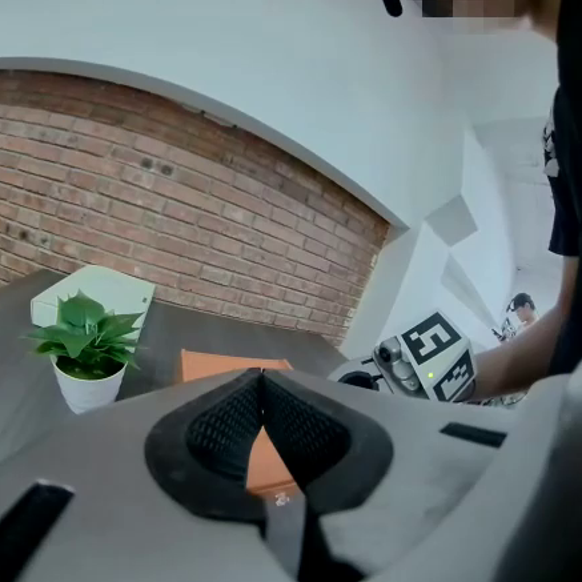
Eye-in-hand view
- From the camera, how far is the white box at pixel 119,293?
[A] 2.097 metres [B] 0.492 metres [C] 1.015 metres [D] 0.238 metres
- [B] 0.492 metres
